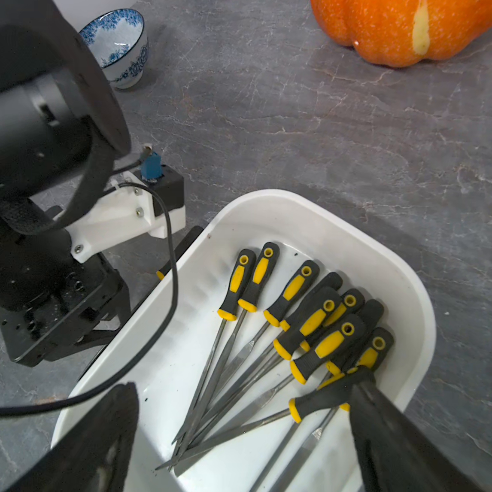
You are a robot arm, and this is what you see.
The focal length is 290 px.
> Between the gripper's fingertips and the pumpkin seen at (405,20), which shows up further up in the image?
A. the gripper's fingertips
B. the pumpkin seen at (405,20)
B.
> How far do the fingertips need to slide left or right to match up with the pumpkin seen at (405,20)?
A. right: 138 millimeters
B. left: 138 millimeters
A.
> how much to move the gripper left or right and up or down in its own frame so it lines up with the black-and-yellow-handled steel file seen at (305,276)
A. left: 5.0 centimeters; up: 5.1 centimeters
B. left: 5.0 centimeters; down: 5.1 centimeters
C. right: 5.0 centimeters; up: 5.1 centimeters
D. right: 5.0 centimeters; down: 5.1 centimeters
D.
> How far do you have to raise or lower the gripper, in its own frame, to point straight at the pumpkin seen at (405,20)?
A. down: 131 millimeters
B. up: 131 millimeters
B.
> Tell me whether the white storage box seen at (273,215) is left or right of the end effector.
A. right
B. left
A.
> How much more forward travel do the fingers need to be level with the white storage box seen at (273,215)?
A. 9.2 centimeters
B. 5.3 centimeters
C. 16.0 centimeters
C.
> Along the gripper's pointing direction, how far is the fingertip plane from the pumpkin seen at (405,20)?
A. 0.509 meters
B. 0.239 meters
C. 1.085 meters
B.
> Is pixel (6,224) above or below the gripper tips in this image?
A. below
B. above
B.
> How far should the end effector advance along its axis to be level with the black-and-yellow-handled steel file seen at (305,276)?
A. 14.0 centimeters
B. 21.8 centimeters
A.
